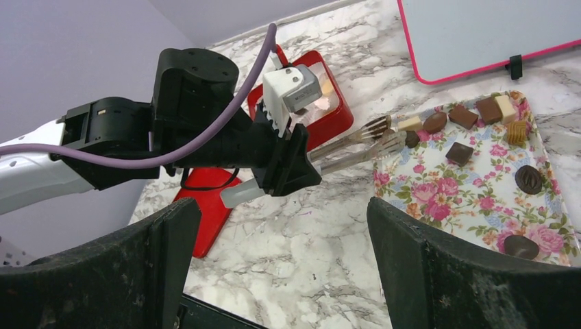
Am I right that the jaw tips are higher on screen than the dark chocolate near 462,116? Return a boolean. False.
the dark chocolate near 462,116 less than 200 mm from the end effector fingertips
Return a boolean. false
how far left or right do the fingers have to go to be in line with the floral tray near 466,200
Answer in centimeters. Probably 23.8 cm to the right.
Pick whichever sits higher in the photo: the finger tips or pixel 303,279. In the photo, the finger tips appear higher than pixel 303,279.
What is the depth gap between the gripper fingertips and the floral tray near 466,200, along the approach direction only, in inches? The floral tray near 466,200 is 5.3 in ahead.
